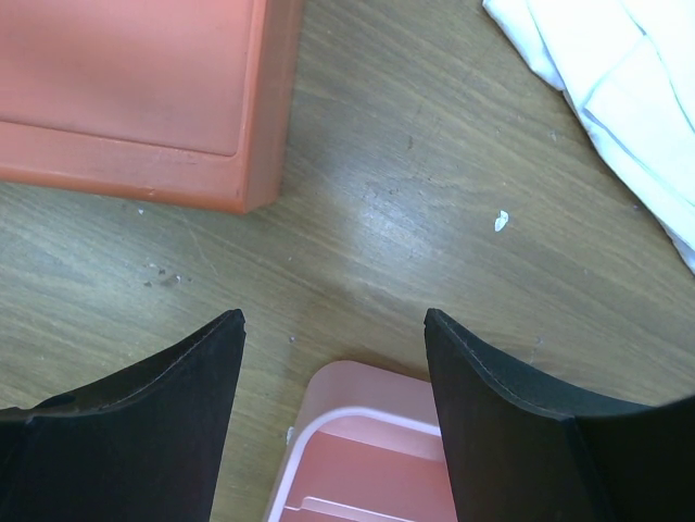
Of the point at (500, 125) and the point at (108, 407), the more remote from the camera is the point at (500, 125).
The distance from the camera to the point at (253, 500) is 0.293 m.
The actual distance between the point at (594, 157) and the point at (414, 445) is close to 0.225 m.
Measured in 3D, the distance from the point at (500, 125) to the point at (441, 166) is 0.045 m.
